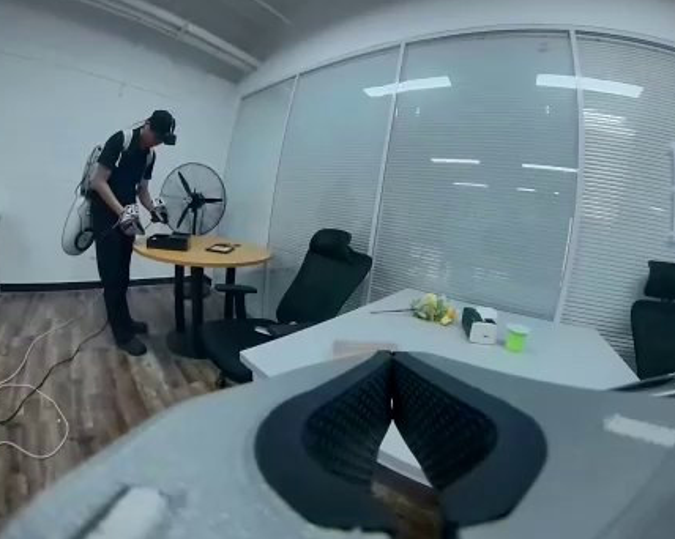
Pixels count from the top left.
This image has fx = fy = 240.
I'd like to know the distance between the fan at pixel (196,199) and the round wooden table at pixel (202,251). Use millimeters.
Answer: 1170 mm
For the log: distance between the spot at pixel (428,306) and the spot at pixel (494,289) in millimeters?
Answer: 474 mm
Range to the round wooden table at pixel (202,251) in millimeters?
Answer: 1505 mm
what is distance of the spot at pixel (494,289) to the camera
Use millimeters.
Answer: 1024 mm
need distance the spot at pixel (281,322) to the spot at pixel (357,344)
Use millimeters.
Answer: 958 mm
